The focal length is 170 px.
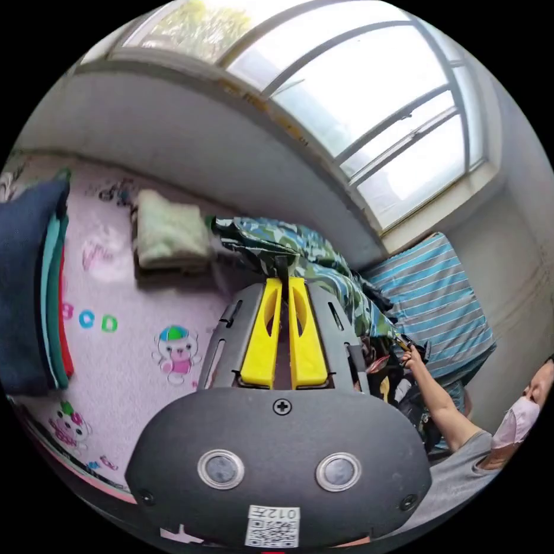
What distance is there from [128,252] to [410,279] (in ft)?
6.497

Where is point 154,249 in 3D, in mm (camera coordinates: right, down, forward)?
(-296, -68, 339)

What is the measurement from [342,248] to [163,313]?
1361mm

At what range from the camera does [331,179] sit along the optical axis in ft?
2.548

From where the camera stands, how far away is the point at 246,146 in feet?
1.883

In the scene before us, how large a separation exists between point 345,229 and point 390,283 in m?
0.806

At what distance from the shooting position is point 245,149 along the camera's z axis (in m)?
0.587

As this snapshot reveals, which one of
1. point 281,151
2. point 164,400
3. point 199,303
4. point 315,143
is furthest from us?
point 315,143

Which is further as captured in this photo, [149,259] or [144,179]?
[144,179]

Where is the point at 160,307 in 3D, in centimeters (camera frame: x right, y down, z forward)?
(-31.9, 8.3, 39.0)

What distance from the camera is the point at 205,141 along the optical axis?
0.515 meters

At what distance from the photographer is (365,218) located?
1.064 meters

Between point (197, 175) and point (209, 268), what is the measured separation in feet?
1.503

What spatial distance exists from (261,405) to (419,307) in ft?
5.746

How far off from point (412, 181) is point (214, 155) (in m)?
1.663

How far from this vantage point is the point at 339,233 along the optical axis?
1.192 meters

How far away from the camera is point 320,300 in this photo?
0.326 feet

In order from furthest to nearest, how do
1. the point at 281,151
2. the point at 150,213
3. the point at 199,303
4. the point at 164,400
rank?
the point at 281,151 > the point at 199,303 > the point at 150,213 > the point at 164,400

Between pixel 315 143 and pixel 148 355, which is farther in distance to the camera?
pixel 315 143

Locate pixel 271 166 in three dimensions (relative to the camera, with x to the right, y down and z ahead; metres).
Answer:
(-0.027, -0.513, 0.683)

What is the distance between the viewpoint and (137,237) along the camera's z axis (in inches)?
13.60

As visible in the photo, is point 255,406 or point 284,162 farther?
point 284,162

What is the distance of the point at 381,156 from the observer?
901mm
